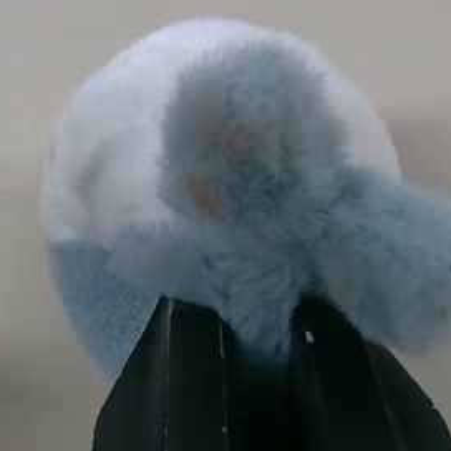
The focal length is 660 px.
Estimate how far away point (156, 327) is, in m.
0.072
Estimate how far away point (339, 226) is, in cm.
7.1
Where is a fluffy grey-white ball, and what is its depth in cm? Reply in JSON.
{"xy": [221, 145], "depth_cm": 7.2}
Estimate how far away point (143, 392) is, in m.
0.066
